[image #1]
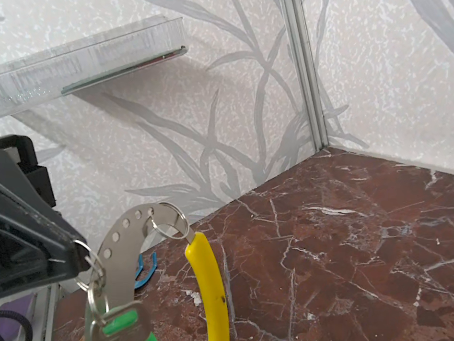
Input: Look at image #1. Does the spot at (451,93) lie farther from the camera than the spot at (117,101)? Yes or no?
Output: no
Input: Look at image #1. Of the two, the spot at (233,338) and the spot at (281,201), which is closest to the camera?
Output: the spot at (233,338)
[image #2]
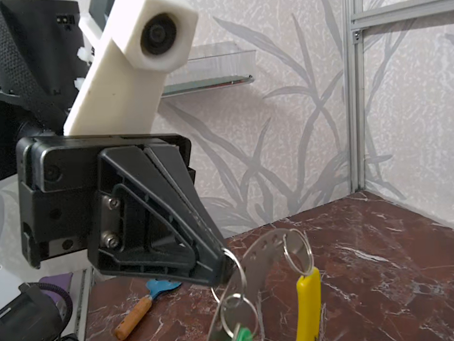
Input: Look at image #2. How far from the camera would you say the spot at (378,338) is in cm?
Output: 43.5 centimetres
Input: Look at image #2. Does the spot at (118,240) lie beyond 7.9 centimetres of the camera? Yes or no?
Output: yes
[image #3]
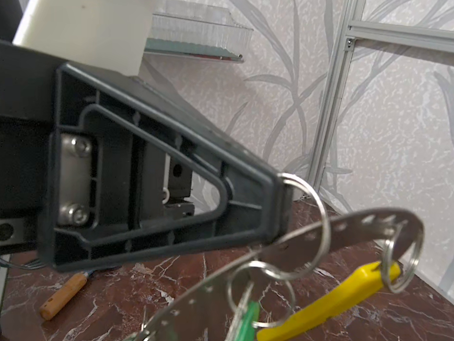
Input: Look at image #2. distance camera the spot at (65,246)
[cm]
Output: 18.1 centimetres
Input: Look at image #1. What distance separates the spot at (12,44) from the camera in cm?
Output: 59.2 centimetres
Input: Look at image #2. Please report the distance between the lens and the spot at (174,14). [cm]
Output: 15.1 centimetres
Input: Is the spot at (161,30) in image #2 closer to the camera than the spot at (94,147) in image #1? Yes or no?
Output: yes
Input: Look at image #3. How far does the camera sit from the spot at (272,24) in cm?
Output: 71.8 centimetres
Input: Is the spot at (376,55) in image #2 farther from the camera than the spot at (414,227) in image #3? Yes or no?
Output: yes
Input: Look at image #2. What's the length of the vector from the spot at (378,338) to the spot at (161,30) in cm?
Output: 46.1 centimetres
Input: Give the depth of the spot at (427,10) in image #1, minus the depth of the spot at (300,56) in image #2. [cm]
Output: -25.7 centimetres
